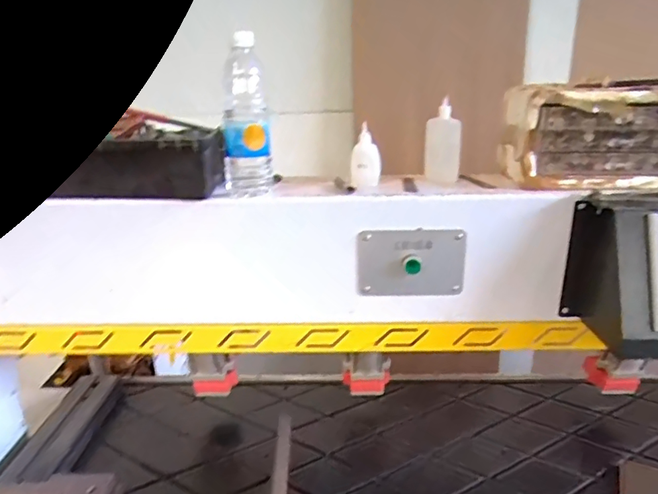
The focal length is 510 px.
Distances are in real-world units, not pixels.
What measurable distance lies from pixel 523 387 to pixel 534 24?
189.3 centimetres

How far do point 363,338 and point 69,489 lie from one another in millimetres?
494

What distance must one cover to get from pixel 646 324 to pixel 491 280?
7.73 inches

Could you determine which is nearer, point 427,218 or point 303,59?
point 427,218

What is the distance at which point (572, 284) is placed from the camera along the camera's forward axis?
2.427 ft

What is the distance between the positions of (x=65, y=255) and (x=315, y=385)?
55.7 centimetres

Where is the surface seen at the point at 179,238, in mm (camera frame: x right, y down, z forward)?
(-222, -12, 753)

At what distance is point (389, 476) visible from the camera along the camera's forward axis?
81.5 cm

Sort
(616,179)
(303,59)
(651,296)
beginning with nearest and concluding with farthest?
(651,296) < (616,179) < (303,59)

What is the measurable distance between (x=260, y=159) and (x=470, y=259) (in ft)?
1.074

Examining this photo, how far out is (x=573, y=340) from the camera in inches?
29.79

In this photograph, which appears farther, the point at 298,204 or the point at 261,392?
the point at 261,392

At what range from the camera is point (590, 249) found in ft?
2.313

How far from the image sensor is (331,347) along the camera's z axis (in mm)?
778

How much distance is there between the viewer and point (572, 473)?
825 millimetres

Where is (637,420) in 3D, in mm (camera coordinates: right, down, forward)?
(570, 320, 941)

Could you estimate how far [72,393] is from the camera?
3.366 ft

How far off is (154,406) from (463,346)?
2.022 ft

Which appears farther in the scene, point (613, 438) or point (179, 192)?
point (613, 438)

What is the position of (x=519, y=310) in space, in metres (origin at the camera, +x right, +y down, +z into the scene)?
(0.280, 0.094, 0.749)

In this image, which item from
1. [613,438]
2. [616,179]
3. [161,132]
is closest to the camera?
[616,179]

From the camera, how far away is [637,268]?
636 mm

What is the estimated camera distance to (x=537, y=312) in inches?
29.52
